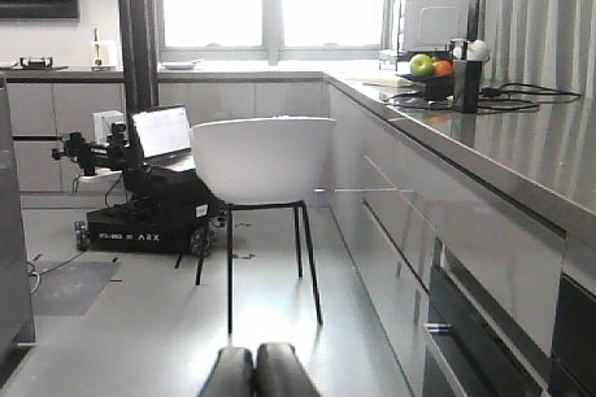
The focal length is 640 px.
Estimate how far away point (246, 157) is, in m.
2.270
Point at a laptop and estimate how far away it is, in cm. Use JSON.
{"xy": [161, 127], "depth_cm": 314.8}
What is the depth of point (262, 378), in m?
0.100
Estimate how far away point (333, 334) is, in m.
2.319
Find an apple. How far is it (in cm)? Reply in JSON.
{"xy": [421, 66], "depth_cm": 215.5}
